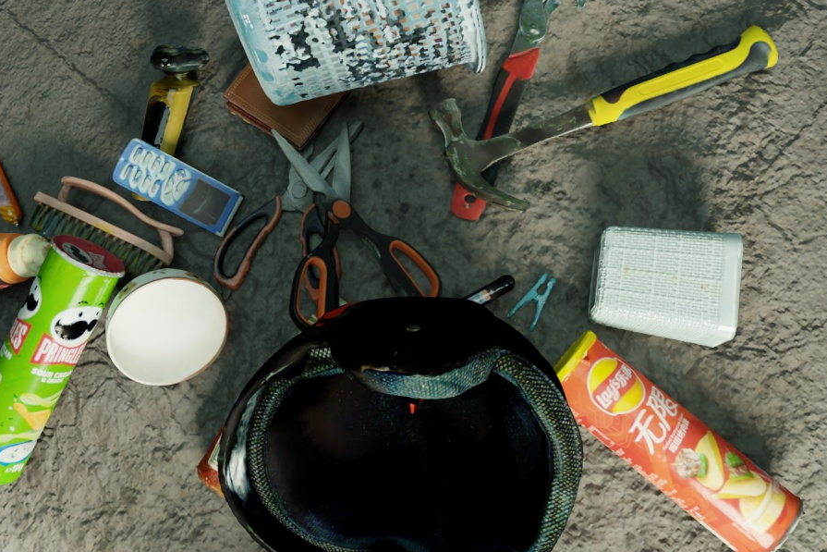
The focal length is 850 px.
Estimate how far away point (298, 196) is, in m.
0.84
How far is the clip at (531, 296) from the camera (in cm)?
79.0
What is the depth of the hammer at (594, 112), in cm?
80.0
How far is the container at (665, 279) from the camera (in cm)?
74.3
